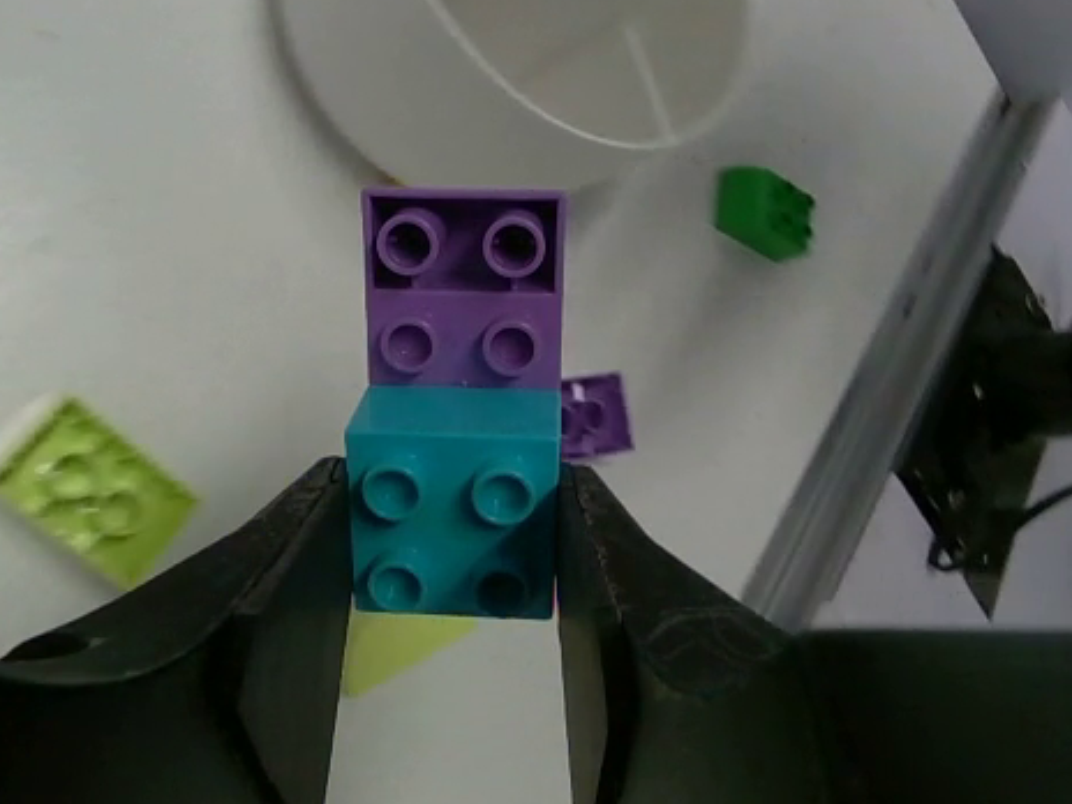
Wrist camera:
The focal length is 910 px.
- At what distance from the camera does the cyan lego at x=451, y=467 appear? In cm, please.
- 13.1 cm
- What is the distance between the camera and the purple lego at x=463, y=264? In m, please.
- 0.145 m
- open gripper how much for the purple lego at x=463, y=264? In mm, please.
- 30 mm
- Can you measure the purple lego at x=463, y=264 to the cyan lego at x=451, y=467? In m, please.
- 0.034 m
